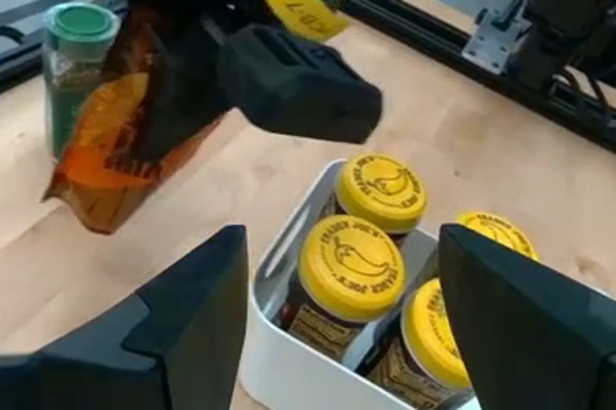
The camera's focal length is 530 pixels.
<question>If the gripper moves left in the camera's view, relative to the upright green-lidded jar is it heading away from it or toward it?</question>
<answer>toward it</answer>
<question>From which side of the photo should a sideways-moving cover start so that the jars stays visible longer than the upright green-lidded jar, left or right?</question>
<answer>left</answer>
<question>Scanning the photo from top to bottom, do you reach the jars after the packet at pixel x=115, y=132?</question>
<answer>yes</answer>
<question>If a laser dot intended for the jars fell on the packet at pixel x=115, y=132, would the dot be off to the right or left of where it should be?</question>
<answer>left</answer>
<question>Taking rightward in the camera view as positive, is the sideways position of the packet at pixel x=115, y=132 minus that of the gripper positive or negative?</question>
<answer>negative</answer>
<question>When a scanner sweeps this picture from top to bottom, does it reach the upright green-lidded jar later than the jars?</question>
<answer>no</answer>
